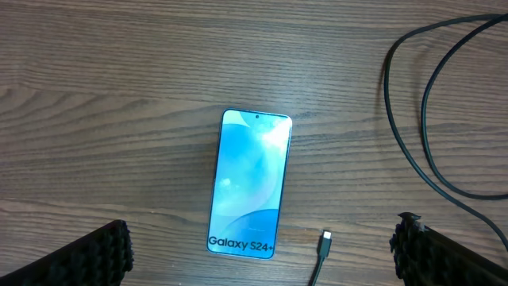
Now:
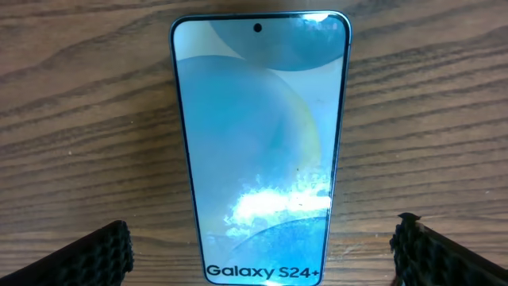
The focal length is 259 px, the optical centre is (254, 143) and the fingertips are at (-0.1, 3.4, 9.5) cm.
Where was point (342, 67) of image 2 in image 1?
[288, 138]
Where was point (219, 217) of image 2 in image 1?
[223, 204]
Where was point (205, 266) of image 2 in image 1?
[208, 237]
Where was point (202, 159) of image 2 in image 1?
[223, 171]
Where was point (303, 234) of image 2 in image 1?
[266, 220]
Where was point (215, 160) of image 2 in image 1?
[229, 171]
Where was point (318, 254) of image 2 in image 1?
[273, 235]
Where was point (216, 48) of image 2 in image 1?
[240, 122]
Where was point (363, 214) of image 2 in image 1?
[298, 215]
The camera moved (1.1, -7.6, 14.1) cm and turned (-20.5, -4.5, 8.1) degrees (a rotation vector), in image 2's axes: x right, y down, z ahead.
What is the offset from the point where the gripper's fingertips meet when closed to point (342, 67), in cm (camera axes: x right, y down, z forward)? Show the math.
Match in image 1: (288, 138)
Lens distortion: small
With the camera's turn undone = (288, 138) rotated by (20.5, 4.5, -8.1) degrees = (305, 33)
Disparity in x = 305 - 342 = -37 px
Pixels from centre = 305 - 254 = 51 px
Depth = (focal length * move right - pixels from centre * move ahead) / disparity = (259 * 1.1 - 51 * 14.1) / (-37) = (284.9 - 719.1) / (-37) = -434.2 / (-37) = 11.7 cm
Right of the camera = (x - centre x) * depth / focal length = (342 - 254) * 11.7 / 259 = 4.0 cm
Down from the camera = (y - centre y) * depth / focal length = (67 - 143) * 11.7 / 259 = -3.4 cm
From the fingertips = (right, down, depth) - fingertips = (4.0, -3.4, 11.7) - (-0.1, 3.4, 9.5) = (4.1, -6.8, 2.2) cm
Between the fingers? no
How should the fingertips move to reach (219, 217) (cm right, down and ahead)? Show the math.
Match in image 1: (223, 204)
Lens distortion: small
With the camera's turn undone = (223, 204) rotated by (20.5, 4.5, -8.1) degrees = (246, 112)
Disparity in y = 112 - 217 = -105 px
Pixels from centre = 112 - 143 = -31 px
Depth = (focal length * move down - pixels from centre * move ahead) / disparity = (259 * (-7.6) - (-31) * 14.1) / (-105) = (-1968.4 - (-437.1)) / (-105) = -1531.3 / (-105) = 14.6 cm
Right of the camera = (x - centre x) * depth / focal length = (219 - 254) * 14.6 / 259 = -2.0 cm
Down from the camera = (y - centre y) * depth / focal length = (217 - 143) * 14.6 / 259 = 4.2 cm
From the fingertips = (right, down, depth) - fingertips = (-2.0, 4.2, 14.6) - (-0.1, 3.4, 9.5) = (-1.9, 0.8, 5.1) cm
Between the fingers? no
